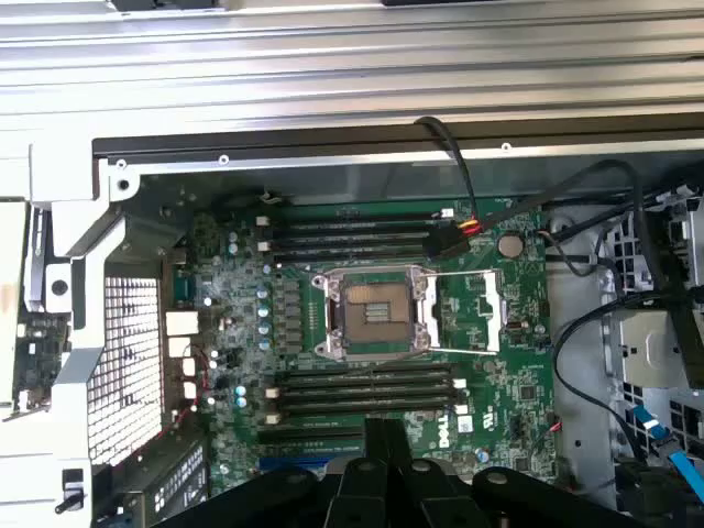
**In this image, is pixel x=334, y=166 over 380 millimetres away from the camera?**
Nope

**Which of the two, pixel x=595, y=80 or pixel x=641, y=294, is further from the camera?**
Pixel x=595, y=80

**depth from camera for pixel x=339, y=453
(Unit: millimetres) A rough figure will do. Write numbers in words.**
Three hundred fifty-four millimetres

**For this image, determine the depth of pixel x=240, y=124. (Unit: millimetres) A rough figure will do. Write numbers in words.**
Three hundred eighty-one millimetres

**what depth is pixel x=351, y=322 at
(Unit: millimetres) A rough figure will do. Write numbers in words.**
Three hundred fifty-eight millimetres

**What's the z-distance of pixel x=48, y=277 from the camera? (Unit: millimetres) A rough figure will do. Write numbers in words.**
Three hundred four millimetres

